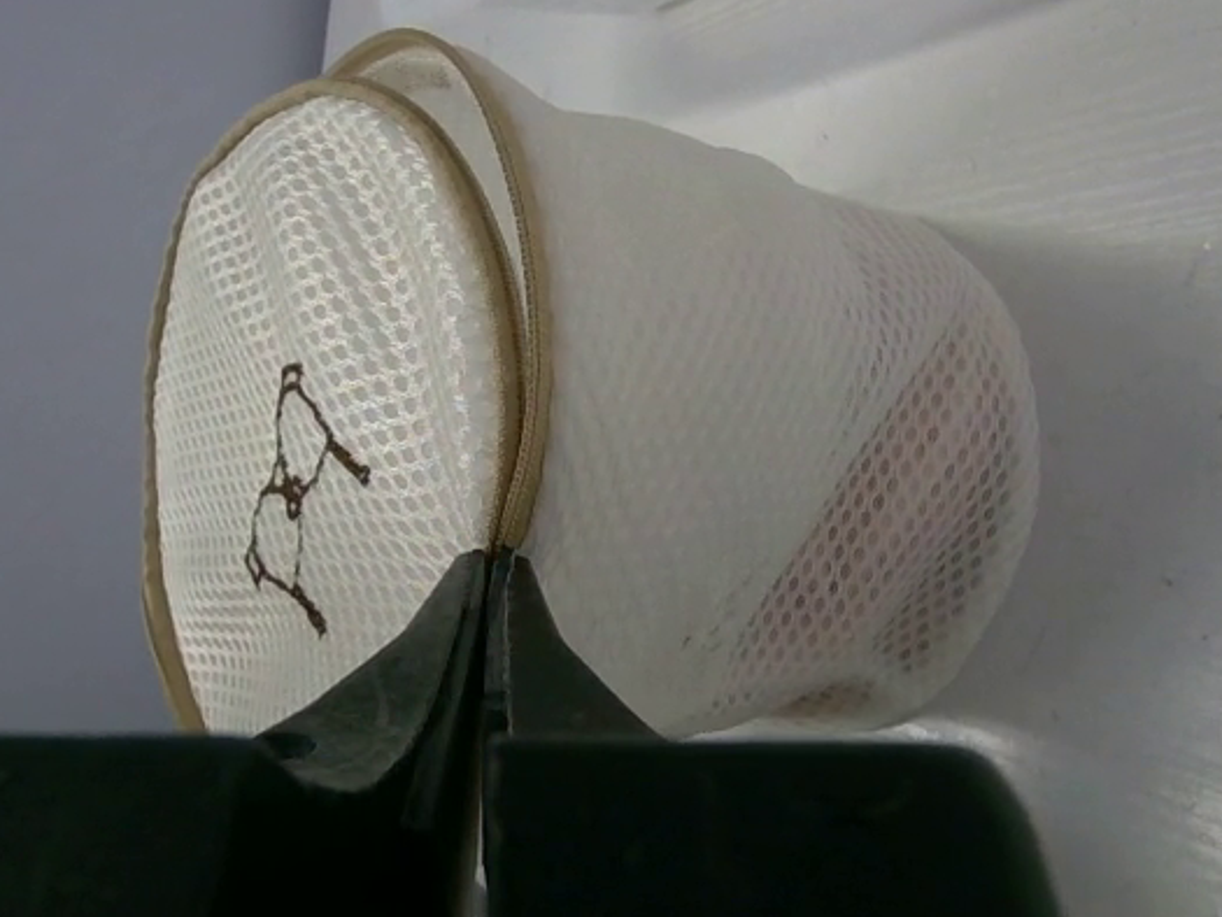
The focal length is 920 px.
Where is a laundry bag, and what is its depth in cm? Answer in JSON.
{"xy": [469, 317], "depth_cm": 14.2}
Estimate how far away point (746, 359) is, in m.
0.161
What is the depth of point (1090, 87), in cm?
22.5
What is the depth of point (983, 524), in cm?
21.5
